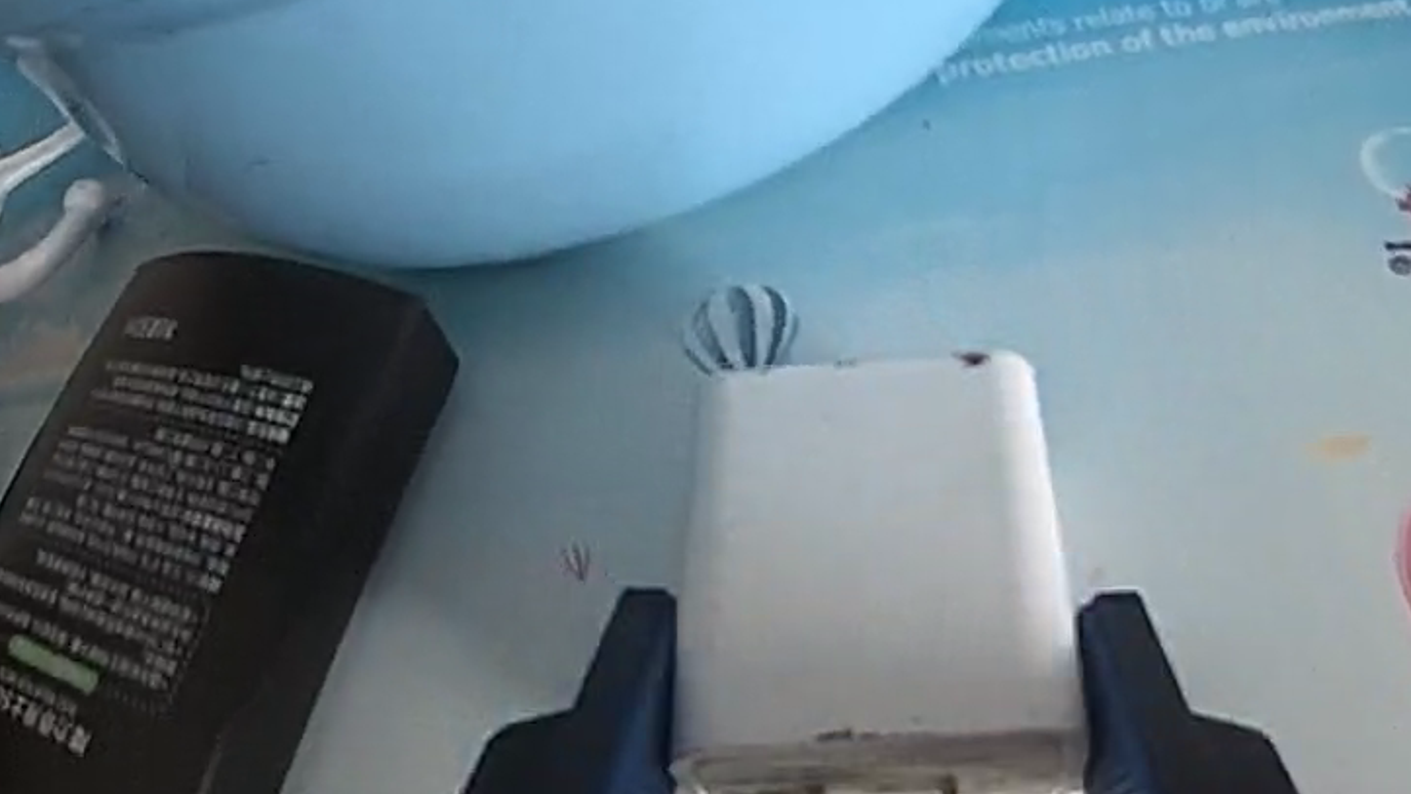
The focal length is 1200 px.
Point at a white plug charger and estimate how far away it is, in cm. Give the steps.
Pixel: (879, 650)
Endpoints: (680, 666), (1073, 636)
Span in the image = √((1073 - 680)² + (666 - 636)²) = 394 px
Physical span ≈ 3.7 cm
Depth = focal length × physical span / span in the image = 1200 × 3.7 / 394 = 11.3 cm
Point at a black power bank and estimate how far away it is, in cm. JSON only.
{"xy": [120, 677], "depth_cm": 11.4}
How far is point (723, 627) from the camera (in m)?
0.110
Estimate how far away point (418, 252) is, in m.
0.156
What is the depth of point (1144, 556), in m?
0.136
